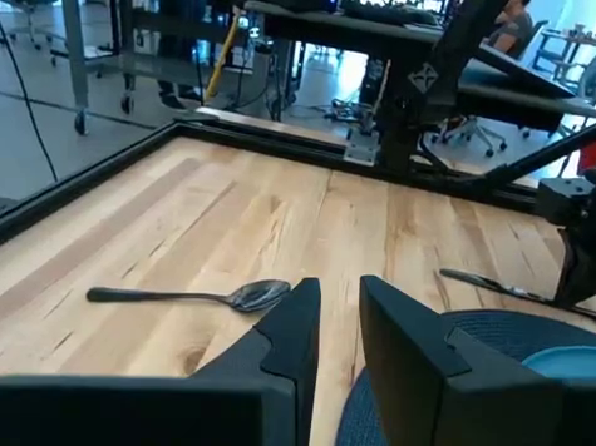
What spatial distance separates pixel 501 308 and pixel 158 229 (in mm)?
372

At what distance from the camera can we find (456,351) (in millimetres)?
64

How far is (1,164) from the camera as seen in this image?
2119mm

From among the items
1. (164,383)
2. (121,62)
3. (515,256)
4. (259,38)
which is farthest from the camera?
(121,62)

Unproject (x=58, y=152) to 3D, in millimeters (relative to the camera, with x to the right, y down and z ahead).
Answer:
(-1383, -409, 2358)

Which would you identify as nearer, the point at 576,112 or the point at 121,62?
the point at 576,112

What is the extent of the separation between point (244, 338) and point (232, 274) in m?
0.334

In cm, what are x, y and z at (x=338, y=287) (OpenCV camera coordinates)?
(4.0, 6.5, 40.5)

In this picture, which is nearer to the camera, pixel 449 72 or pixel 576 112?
pixel 449 72

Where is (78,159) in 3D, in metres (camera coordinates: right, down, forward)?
(-1.247, -0.360, 2.322)

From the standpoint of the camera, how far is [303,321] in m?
0.077

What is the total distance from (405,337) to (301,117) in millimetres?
3512

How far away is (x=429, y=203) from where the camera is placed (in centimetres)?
61.3

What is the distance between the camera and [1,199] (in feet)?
2.735

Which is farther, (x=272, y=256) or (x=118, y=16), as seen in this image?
(x=118, y=16)

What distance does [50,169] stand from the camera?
7.050 feet

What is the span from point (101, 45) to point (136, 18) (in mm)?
614

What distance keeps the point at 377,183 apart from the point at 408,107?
12.4 cm

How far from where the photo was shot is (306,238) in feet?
1.555

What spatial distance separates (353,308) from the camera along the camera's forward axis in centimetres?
38.0

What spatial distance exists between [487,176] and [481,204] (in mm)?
46

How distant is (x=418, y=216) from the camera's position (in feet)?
1.867

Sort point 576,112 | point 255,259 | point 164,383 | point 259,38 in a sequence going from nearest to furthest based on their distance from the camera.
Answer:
point 164,383 → point 255,259 → point 576,112 → point 259,38
